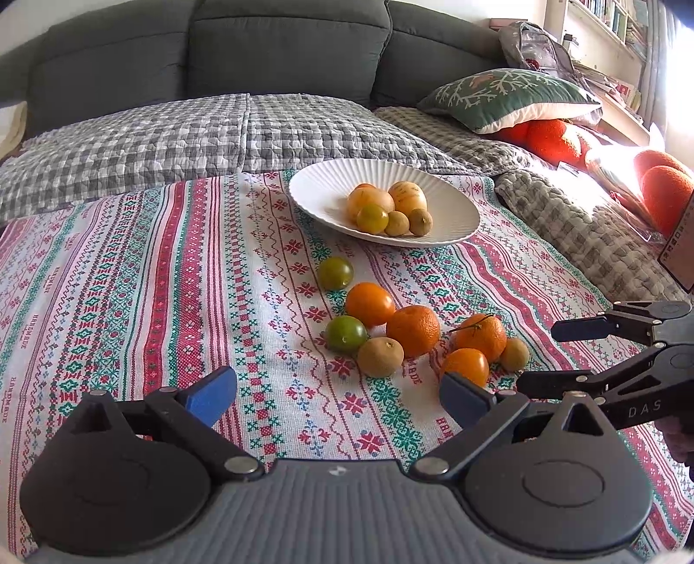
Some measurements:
Operator: For my depth test, please say which of the white ribbed plate near (312,191) and the small brown fruit near (515,354) is the farther object.
Robot: the white ribbed plate
Operator: Estimate, in the real 3D scene, the distance from the white ribbed plate near (312,191) to the surface at (455,200). [mm]
Robot: 171 mm
Operator: Distance of the surface at (357,340) from the lens in mm?
Robot: 210 mm
Operator: Say the depth of the green cushion near (508,98). [mm]
Robot: 505 mm
